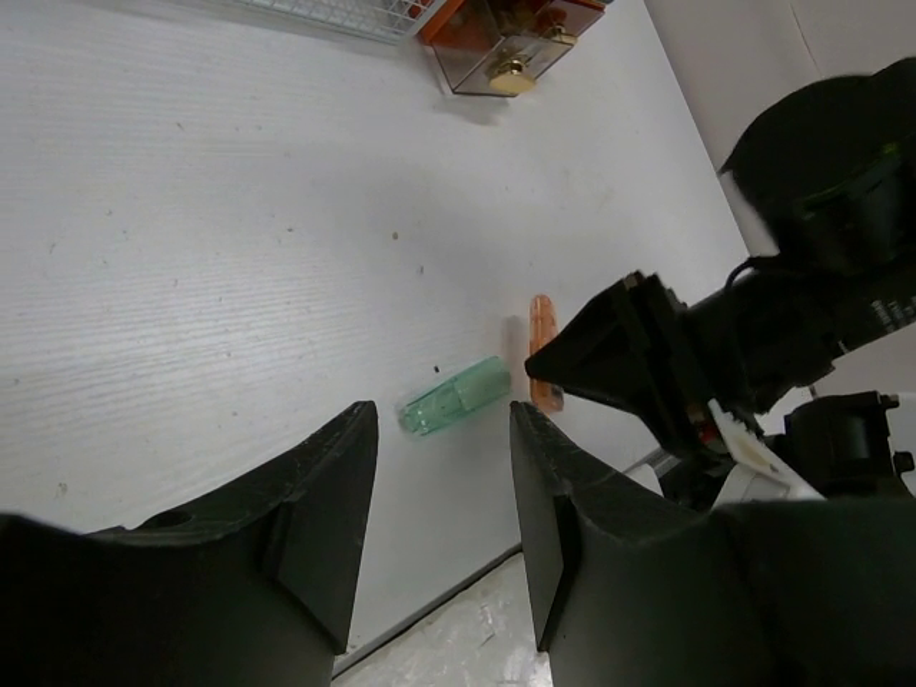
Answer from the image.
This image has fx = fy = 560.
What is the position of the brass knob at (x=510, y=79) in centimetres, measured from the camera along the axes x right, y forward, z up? (3.7, 42.4, 20.7)
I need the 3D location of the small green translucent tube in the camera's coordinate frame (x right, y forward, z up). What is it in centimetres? (1.4, 35.0, -1.9)
